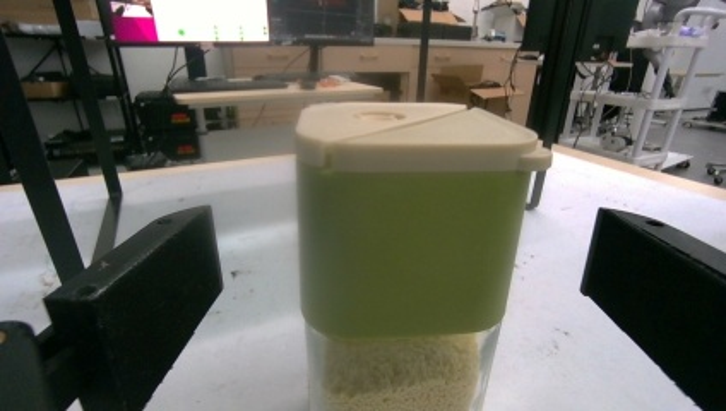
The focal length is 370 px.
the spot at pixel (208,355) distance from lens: 0.18 metres
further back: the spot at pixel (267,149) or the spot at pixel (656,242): the spot at pixel (267,149)
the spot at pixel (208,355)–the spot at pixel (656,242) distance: 0.19 metres
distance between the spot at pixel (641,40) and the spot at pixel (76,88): 3.31 metres
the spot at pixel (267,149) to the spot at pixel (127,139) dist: 1.29 metres
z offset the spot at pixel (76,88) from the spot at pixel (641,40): 0.33 metres
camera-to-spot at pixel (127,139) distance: 2.42 metres
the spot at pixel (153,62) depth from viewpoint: 2.59 metres
